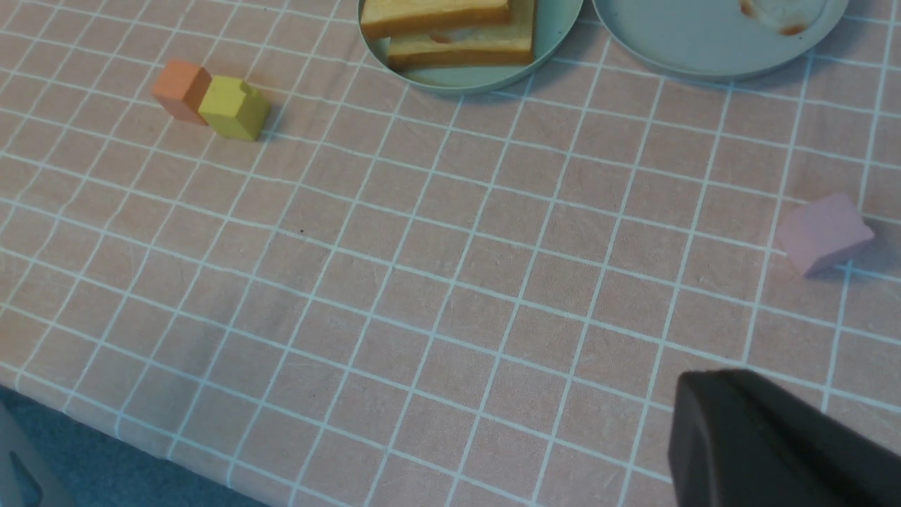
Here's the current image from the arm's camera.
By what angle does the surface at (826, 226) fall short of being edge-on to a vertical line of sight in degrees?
90°
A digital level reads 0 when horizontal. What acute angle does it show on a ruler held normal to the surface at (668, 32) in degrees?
87°
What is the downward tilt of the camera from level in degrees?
64°
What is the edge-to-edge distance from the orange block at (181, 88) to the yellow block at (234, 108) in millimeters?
15 mm
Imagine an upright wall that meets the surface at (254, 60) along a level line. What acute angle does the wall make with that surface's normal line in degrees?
0°
